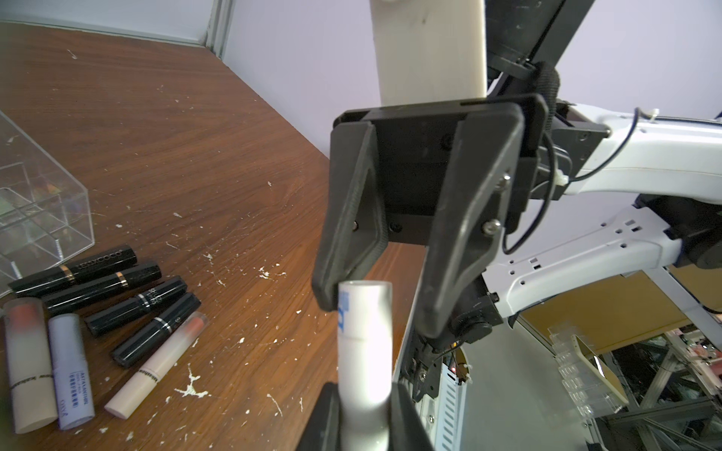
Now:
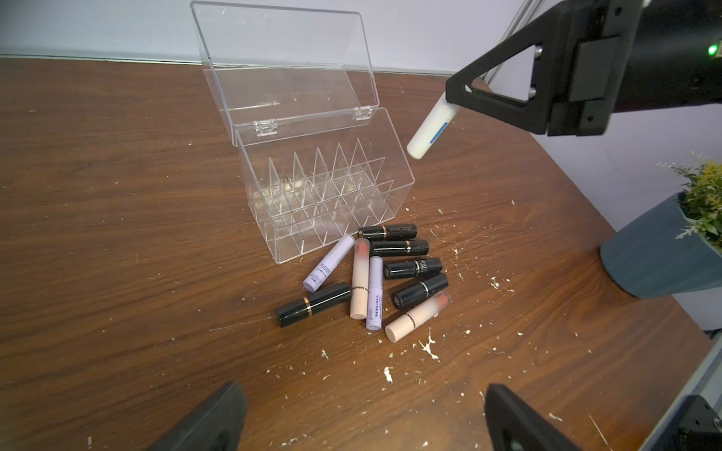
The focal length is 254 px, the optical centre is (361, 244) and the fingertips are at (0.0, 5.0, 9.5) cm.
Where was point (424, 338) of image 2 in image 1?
[183, 381]
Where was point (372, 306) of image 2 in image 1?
[65, 395]
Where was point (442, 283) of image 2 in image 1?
[191, 305]
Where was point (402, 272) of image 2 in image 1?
[119, 318]
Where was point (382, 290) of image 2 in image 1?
[85, 360]
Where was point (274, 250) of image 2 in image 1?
out of view
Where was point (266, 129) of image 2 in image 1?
out of view
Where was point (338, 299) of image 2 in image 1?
out of view
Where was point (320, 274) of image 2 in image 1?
out of view
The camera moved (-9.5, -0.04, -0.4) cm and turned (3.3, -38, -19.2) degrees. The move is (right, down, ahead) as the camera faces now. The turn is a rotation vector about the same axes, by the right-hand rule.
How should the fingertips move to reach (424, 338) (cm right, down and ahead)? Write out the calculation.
Match in image 1: (183, 381)
Lens distortion: small
With the camera's turn undone = (183, 381) rotated by (-3.3, 38, 19.2) degrees = (341, 339)
Shift in x = 341 - 424 = -83 px
Pixels from centre = 341 - 361 = -20 px
Depth = (focal length × move right - pixels from centre × move ahead) / shift = (254 × (-9.5) - (-20) × (-0.4)) / (-83) = (-2413 - 8) / (-83) = -2421 / (-83) = 29.2 cm
Right of the camera ≈ 7.3 cm
Down from the camera ≈ 10.1 cm
Offset = (right, down, depth) - fingertips = (7.3, 10.1, 29.2) - (0.0, 5.0, 9.5) = (7.3, 5.1, 19.7) cm
Between the fingers? no
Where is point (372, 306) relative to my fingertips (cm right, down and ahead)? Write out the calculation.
Match in image 1: (65, 395)
Lens distortion: small
With the camera's turn undone = (65, 395) rotated by (-3.3, 38, 19.2) degrees = (286, 308)
Shift in x = 286 - 372 = -86 px
Pixels from centre = 286 - 361 = -75 px
Depth = (focal length × move right - pixels from centre × move ahead) / shift = (254 × (-9.5) - (-75) × (-0.4)) / (-86) = (-2413 - 30) / (-86) = -2443 / (-86) = 28.4 cm
Right of the camera ≈ 1.3 cm
Down from the camera ≈ 6.5 cm
Offset = (right, down, depth) - fingertips = (1.3, 6.5, 28.4) - (0.0, 5.0, 9.5) = (1.3, 1.5, 18.9) cm
Between the fingers? no
